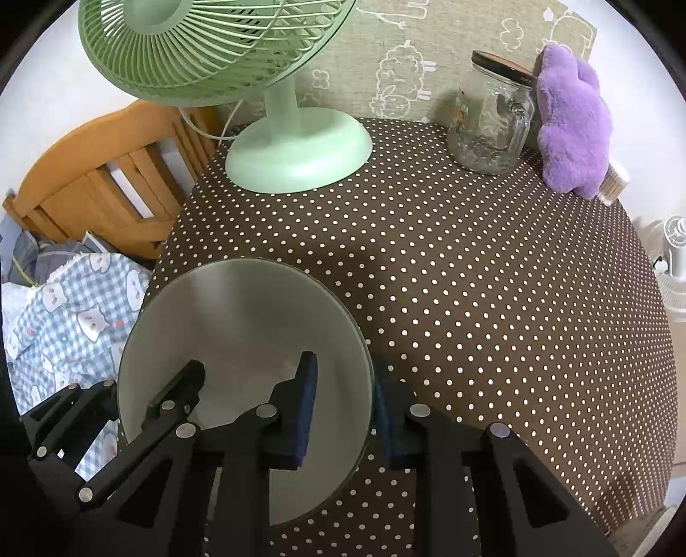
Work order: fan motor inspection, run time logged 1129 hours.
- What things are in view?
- Fans, glass jar, purple plush, round dish, brush, table, bed, gripper.
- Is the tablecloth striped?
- No, it has polka dots.
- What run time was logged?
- 1129 hours
- Q: distance between pixel 356,172 and the point at pixel 472,279? In mm, please.
- 157 millimetres
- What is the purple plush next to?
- The glass jar with a handle.
- Say the depth of the point at pixel 472,279. In mm, please.
- 193 millimetres
- Pixel 464,306 is how far from the camera? In mm, please.
- 183 millimetres
- If I'm looking through this camera, how far away is pixel 478,292? In mm, please.
- 188 millimetres
